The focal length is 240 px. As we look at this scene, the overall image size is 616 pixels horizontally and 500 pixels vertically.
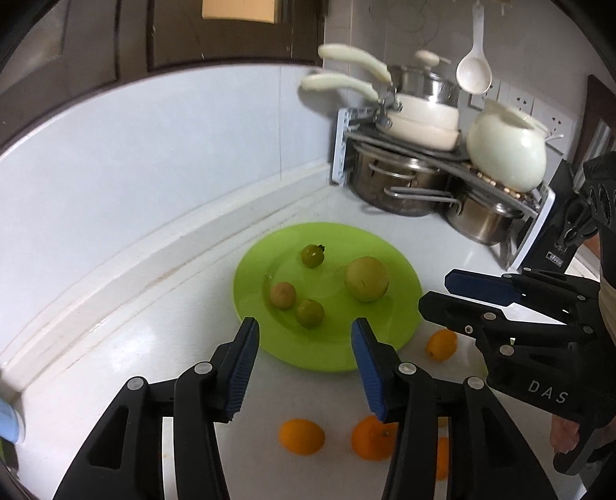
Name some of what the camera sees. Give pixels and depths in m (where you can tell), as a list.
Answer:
- white kettle (507, 154)
- dark stem (322, 248): 0.307 m
- large yellow-green fruit (366, 279): 0.242 m
- white backsplash (152, 161): 0.220 m
- lime-green plate (391, 318): 0.242 m

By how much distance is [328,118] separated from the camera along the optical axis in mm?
418

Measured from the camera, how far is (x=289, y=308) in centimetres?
25.4

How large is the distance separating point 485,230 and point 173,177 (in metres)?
0.512

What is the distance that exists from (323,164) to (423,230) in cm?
23.6

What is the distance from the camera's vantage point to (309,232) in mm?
342

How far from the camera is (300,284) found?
284mm

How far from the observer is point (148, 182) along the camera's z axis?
0.227 meters

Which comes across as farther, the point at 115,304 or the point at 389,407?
the point at 115,304

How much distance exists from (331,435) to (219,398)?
153mm

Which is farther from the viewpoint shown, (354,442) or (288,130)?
(288,130)

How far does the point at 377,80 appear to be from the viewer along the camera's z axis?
34.5 centimetres

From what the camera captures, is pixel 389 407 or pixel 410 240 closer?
pixel 389 407

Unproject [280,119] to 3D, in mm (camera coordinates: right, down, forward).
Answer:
(-43, -207, 336)

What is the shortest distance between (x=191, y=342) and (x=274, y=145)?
30.7 cm

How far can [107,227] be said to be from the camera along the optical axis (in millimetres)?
204

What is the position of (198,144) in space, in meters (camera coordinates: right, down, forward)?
(-0.137, -0.134, 0.257)

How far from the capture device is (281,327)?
22.8cm
